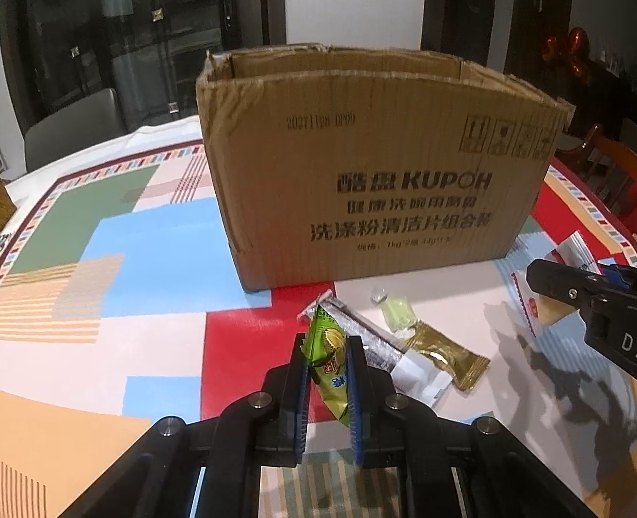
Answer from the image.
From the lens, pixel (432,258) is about 220 millimetres away.
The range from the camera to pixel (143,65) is 1041 millimetres.
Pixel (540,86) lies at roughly 1721 millimetres from the camera.
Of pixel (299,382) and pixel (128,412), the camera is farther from pixel (128,412).
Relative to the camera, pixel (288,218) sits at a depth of 172 millimetres.
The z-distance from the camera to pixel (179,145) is 436 millimetres.
